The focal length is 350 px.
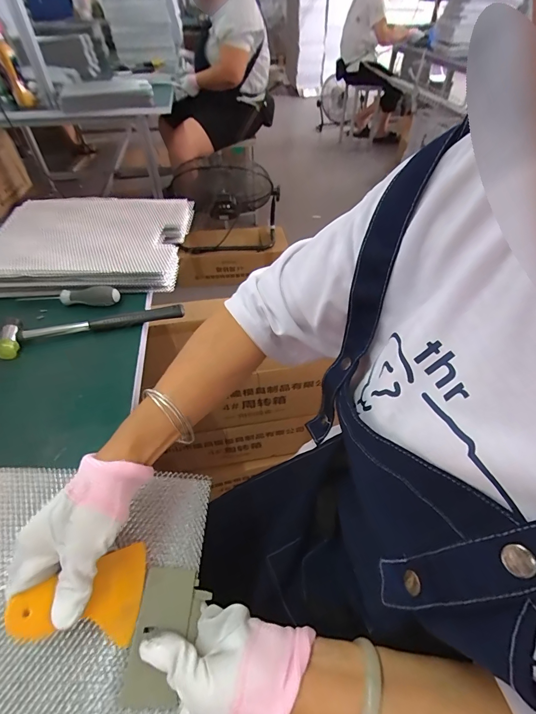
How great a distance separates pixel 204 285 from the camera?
69.47 inches

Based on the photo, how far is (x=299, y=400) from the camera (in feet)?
2.523

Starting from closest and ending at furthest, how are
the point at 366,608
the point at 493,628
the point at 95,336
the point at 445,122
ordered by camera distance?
the point at 493,628
the point at 366,608
the point at 95,336
the point at 445,122

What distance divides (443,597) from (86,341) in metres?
0.494

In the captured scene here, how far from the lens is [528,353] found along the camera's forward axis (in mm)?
177

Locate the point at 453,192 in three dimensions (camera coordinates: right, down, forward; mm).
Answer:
(110, -98, 205)

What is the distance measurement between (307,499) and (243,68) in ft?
6.342

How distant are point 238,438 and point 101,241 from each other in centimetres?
51.8

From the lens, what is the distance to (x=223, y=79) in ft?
5.282

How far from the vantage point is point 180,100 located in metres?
1.790

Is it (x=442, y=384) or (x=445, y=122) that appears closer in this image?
(x=442, y=384)

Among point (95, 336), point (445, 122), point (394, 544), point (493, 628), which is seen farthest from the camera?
point (445, 122)

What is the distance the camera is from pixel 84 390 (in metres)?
0.435

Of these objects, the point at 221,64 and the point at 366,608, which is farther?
the point at 221,64

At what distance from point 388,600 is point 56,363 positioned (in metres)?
0.464

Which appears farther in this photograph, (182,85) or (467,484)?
(182,85)

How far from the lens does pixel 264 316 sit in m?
0.338

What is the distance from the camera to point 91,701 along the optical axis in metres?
0.243

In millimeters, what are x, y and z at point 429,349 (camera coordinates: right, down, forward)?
(104, -5, 222)

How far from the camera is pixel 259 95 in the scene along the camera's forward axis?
1.761m

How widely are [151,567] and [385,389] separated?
248 millimetres

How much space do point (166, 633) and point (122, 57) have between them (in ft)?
9.285

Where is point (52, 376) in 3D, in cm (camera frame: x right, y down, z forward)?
(-28.3, 2.6, 45.3)
